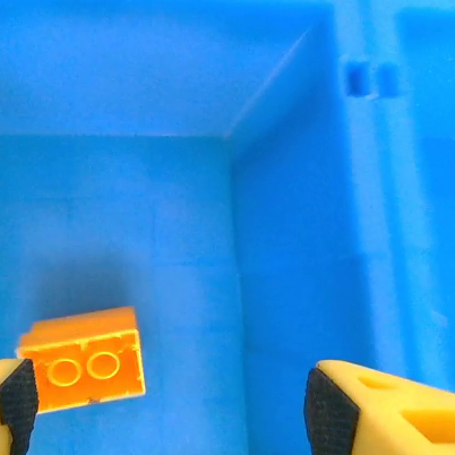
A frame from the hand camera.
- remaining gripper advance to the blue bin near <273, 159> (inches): 4.2
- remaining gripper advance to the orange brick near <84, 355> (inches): 2.7
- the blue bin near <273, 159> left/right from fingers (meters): 0.042 right
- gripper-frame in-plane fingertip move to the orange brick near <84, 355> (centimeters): 3.5 left, 5.9 down
